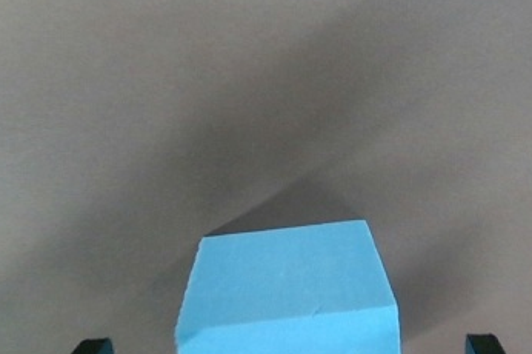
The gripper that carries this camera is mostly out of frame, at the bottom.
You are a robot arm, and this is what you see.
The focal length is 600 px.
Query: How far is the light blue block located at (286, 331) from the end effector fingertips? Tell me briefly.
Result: 0.5 inches, roughly.
